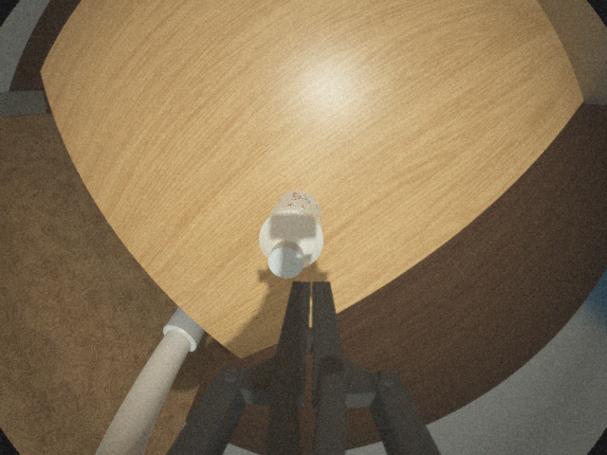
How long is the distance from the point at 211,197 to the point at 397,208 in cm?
28.6

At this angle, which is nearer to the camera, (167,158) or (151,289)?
(167,158)

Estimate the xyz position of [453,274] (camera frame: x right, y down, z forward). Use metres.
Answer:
(1.096, 0.342, 1.373)

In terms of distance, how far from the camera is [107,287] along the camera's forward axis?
1.355 ft

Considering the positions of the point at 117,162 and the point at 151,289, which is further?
the point at 151,289

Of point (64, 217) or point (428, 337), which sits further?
point (428, 337)

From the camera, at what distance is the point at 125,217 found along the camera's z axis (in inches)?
13.63

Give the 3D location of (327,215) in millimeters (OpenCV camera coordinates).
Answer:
(35, -17, 329)

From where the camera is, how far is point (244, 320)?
1.345 ft

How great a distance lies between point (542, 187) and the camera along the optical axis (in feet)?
3.570

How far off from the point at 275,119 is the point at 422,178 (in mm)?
230

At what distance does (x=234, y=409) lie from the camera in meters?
0.044

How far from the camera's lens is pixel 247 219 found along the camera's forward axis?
0.337 metres

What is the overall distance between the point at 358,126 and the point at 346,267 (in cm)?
21.7

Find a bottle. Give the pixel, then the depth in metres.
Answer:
(292,234), 0.203 metres

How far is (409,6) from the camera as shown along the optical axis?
0.203 metres

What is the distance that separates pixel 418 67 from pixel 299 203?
0.272 metres

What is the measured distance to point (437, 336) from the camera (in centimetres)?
159.4
